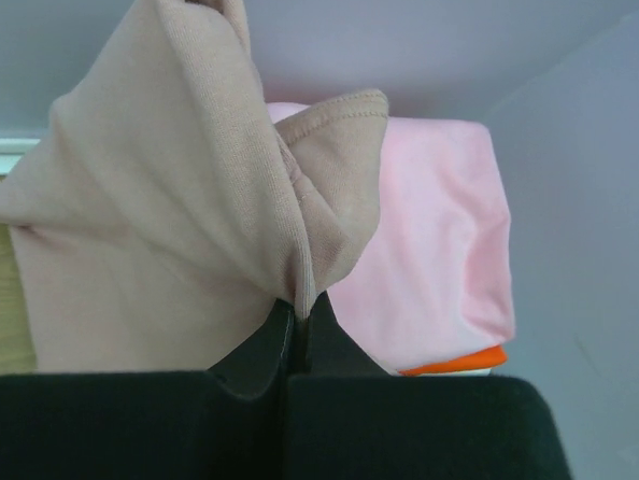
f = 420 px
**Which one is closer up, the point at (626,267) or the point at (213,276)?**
The point at (213,276).

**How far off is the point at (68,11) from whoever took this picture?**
8.2 in.

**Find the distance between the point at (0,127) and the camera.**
11.2 in.

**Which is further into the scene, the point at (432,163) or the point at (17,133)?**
The point at (432,163).

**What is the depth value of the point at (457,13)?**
11.1 in.

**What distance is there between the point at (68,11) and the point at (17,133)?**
4.8 in.

